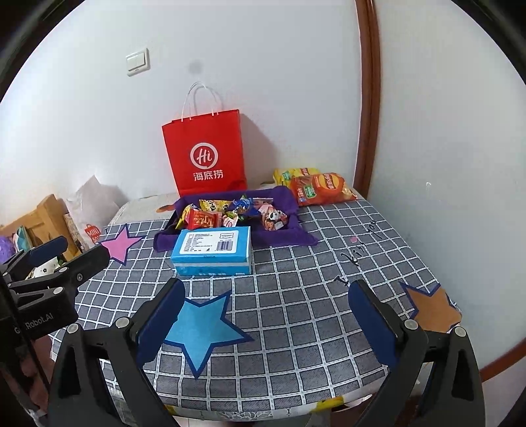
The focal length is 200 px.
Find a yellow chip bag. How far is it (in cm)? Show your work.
Location: (207, 205)
Edges: (199, 205), (228, 206)
Span in pixels = sqrt((228 - 199)^2 + (206 - 205)^2) = 29 px
Real span: about 7.4 cm
Depth = focal length * real span / span in pixels = 200 * 7.4 / 29 = 51.0 cm
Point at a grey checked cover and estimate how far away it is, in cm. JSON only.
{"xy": [309, 353], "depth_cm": 25.5}
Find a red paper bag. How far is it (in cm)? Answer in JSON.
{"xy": [203, 146], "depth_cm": 53.8}
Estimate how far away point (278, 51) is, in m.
0.475
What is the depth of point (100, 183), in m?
0.634
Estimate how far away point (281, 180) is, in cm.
65.4
